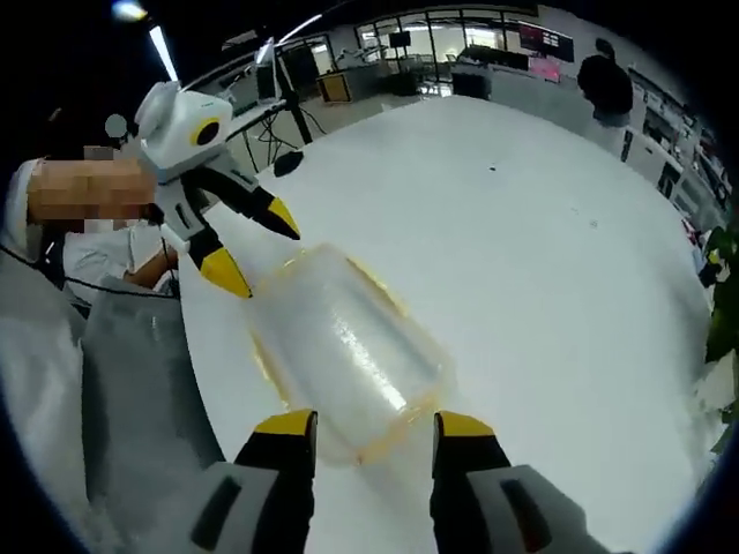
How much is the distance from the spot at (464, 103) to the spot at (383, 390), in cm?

97.2 centimeters.

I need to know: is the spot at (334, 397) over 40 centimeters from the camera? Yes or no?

No.

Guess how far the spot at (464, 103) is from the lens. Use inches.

25.6 inches.

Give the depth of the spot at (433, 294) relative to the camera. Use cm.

25.8 centimeters.

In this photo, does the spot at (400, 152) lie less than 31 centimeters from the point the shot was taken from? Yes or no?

No.

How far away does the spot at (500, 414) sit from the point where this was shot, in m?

0.177 meters.

